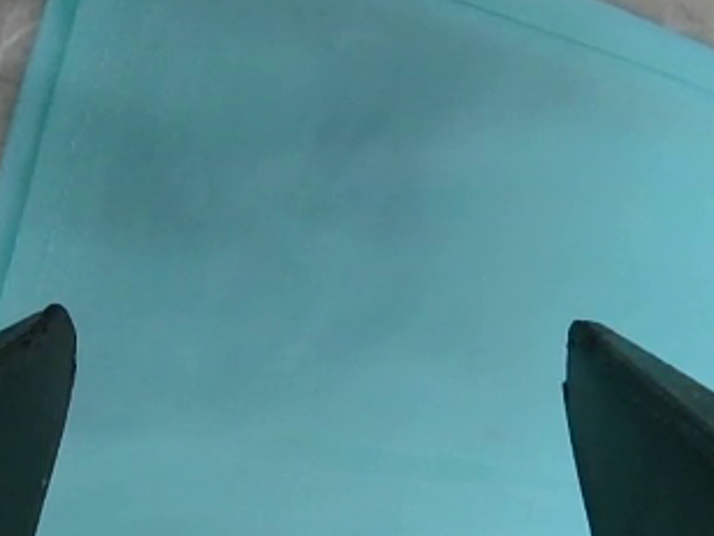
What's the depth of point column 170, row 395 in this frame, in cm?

23.8 centimeters

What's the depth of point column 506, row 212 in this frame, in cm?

23.9 centimeters

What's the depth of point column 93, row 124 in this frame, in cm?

19.4 centimeters

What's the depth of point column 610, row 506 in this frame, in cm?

12.5 centimeters

